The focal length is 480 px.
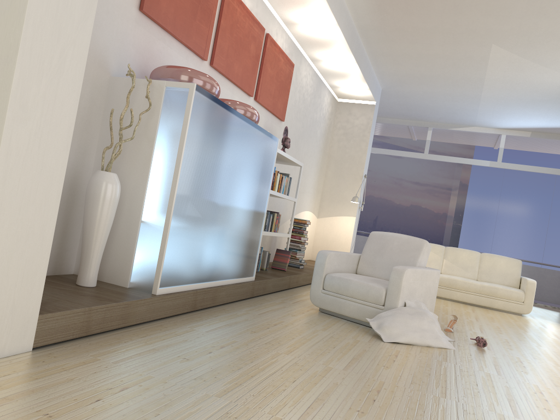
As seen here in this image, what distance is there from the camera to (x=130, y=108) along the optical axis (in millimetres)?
3301

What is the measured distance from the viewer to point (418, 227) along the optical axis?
1691 cm

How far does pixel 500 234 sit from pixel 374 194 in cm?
616

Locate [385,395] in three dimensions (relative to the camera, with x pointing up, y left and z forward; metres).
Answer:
(-0.94, -0.53, 2.45)

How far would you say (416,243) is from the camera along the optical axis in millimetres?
4724

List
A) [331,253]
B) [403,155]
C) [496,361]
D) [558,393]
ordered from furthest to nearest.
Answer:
[403,155], [331,253], [496,361], [558,393]

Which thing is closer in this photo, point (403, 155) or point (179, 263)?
point (179, 263)

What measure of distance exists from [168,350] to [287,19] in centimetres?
466

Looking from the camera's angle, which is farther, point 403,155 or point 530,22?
point 403,155

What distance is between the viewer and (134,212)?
10.6ft

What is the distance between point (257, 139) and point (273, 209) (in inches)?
105

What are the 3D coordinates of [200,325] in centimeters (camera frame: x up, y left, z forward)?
(-77, 53, 322)

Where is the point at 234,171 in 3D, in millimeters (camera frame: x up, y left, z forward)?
(306, 367, 3901)

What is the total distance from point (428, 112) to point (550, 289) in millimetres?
4432

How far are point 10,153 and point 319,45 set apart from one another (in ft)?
17.7

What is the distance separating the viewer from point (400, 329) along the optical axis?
3805 mm

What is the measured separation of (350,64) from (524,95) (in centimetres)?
326

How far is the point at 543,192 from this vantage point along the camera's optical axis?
1019 cm

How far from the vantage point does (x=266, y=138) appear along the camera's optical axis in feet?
14.5

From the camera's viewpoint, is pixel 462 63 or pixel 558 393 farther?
pixel 462 63

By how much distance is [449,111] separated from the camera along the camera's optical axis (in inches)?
389

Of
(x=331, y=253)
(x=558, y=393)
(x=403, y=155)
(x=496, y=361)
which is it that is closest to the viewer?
(x=558, y=393)

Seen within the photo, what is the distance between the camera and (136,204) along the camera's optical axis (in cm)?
322
